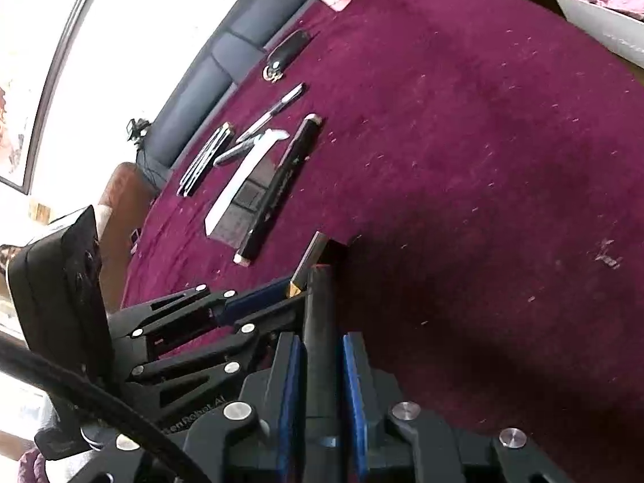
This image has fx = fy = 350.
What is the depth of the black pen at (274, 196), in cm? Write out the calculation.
Physical span: about 14.5 cm
Edge pixels: (240, 264), (316, 114)
Span in pixels = sqrt((316 - 240)^2 + (264 - 114)^2) = 168 px
Depth = focal length * physical span / span in pixels = 350 * 14.5 / 168 = 30.2 cm
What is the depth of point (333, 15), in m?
0.405
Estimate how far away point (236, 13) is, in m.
1.207
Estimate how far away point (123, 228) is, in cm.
166.0
